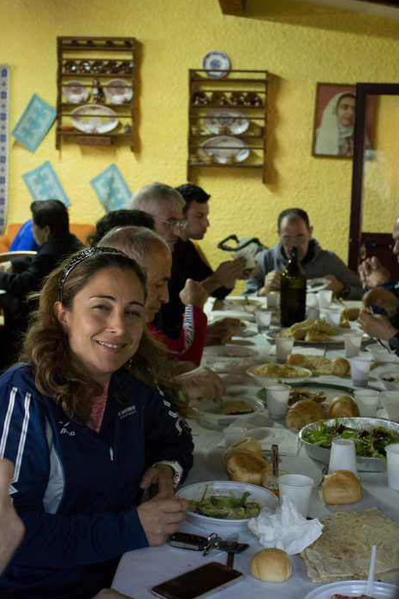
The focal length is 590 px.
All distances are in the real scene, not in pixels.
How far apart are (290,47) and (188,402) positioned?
5.08 metres

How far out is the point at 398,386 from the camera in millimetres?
2085

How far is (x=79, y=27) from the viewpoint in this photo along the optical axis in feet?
20.0

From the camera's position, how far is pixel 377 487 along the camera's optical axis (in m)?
1.36

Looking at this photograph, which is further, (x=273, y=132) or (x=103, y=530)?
(x=273, y=132)

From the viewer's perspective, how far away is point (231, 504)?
1214 mm

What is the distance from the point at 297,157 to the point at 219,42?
140cm

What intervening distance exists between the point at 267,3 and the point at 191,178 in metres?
1.89

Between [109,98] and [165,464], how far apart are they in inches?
210

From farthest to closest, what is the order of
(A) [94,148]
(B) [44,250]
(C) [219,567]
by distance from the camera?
(A) [94,148] > (B) [44,250] > (C) [219,567]

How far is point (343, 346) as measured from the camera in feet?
9.46

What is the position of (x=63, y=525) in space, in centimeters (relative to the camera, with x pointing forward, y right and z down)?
(113, -26, 43)

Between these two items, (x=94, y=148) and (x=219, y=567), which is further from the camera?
(x=94, y=148)

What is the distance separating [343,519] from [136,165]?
5444 millimetres

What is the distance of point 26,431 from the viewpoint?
1.15 meters

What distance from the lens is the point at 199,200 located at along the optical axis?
4098mm

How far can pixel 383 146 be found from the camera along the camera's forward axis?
5.50 metres

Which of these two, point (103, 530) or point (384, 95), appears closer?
point (103, 530)

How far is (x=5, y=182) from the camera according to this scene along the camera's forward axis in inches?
253

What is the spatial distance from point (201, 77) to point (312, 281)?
2748mm

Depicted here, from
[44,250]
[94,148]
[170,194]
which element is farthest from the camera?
[94,148]

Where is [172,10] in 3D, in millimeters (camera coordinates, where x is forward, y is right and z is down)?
(5960, -274, -2937)

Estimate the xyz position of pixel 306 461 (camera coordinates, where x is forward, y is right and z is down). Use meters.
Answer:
(1.51, 0.27, 0.42)
